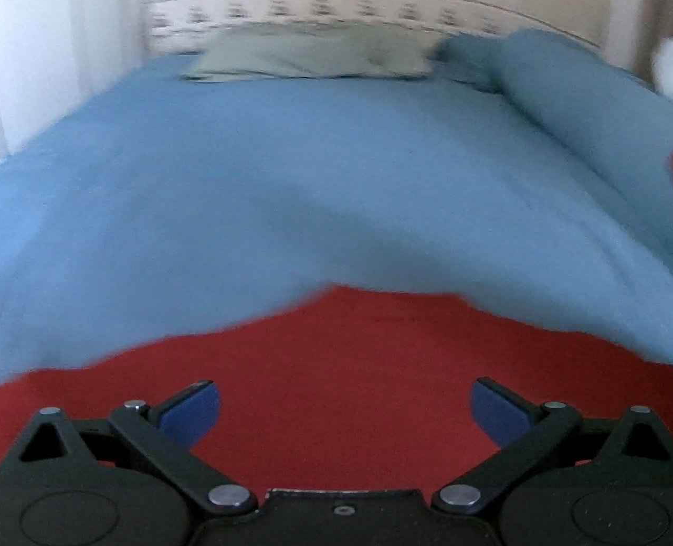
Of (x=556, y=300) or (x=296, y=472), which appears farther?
(x=556, y=300)

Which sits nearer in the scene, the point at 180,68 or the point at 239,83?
the point at 239,83

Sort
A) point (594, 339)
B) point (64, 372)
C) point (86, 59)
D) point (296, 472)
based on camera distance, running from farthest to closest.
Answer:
point (86, 59)
point (594, 339)
point (64, 372)
point (296, 472)

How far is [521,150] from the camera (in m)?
0.64

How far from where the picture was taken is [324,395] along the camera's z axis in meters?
0.25

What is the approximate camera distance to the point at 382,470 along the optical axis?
21.0 cm

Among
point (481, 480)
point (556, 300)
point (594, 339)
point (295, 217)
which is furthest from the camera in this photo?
point (295, 217)

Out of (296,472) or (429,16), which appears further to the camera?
(429,16)

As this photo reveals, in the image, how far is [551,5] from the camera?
3.527 ft

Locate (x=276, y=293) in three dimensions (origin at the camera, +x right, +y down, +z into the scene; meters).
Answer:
(-0.051, 0.017, 0.329)

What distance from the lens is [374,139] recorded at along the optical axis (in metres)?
0.62

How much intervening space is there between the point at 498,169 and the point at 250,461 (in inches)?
21.51

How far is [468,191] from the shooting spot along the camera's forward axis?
0.50 meters

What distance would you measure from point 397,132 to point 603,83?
18.52 inches

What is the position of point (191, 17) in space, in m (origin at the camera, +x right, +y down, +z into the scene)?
(-0.567, -1.008, 1.203)

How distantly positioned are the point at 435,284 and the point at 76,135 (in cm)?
73.1

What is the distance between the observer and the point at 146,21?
1225 millimetres

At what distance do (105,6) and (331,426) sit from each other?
65.44 inches

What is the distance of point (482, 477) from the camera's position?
6.2cm

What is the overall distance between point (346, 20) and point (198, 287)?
4.361 ft

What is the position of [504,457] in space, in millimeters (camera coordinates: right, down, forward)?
(35, 38, 68)

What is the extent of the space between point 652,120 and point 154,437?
786 millimetres

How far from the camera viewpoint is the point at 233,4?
46.76 inches
